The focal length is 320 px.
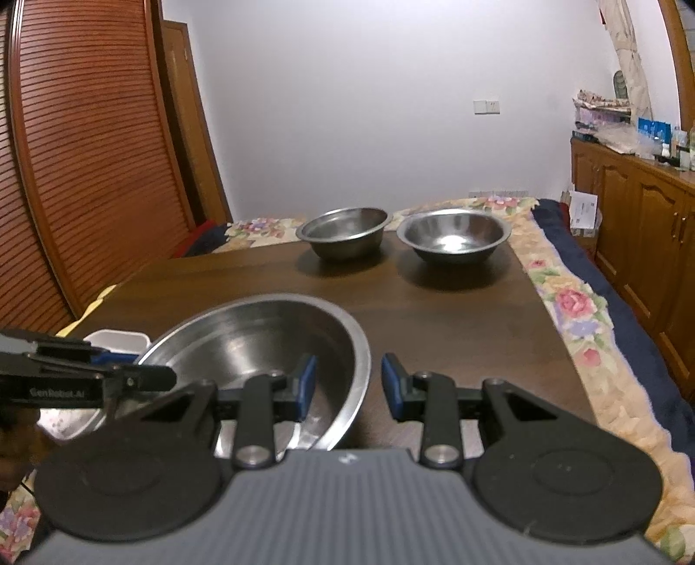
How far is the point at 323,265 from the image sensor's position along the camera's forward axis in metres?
0.414

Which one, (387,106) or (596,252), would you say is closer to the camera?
(596,252)

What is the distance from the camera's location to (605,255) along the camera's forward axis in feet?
4.485

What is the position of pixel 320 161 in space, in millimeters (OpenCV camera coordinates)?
(-195, -834, 2051)

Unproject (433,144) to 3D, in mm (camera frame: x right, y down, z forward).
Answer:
(533, -884, 1848)

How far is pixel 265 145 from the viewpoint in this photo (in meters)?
2.061

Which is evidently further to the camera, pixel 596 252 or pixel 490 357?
pixel 596 252

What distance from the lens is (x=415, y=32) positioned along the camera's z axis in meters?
1.479

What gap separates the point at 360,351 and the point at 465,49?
2088 mm

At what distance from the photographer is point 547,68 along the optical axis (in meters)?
1.377

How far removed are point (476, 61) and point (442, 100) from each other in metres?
0.360

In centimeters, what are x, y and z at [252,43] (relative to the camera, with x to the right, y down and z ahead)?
(-66.6, -165.3, 166.7)

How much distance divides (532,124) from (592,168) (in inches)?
19.22

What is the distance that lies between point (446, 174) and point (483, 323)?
1.906 meters

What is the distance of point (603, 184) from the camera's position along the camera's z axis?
1264mm

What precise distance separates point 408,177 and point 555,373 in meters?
1.975

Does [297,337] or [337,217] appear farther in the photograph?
[337,217]

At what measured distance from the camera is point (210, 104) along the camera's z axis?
1956 mm

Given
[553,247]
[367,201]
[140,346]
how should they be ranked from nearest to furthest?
[140,346] < [553,247] < [367,201]

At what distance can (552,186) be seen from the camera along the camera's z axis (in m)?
1.771

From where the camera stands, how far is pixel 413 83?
5.463 feet

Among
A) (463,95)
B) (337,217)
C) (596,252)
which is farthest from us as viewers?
(463,95)

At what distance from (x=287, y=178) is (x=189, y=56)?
128.2 cm
